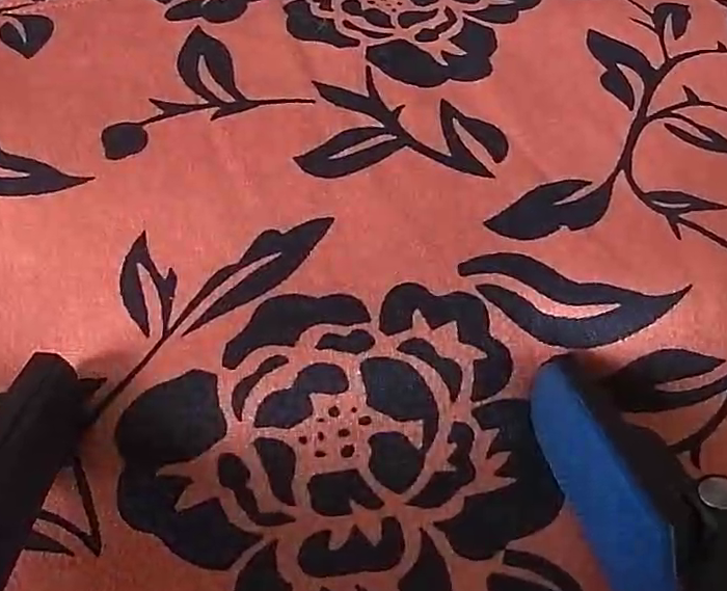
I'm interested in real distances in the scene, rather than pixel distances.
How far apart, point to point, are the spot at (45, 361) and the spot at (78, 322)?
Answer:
~0.013 m
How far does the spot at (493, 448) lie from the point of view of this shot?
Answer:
~0.106 m
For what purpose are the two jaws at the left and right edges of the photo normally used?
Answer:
Gripping objects
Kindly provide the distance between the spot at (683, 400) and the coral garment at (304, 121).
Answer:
~0.102 m
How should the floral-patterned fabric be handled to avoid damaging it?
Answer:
Pinch it gently, without tearing
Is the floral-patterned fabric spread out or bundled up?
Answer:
Spread out
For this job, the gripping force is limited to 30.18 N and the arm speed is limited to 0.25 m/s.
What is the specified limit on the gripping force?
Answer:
30.18 N
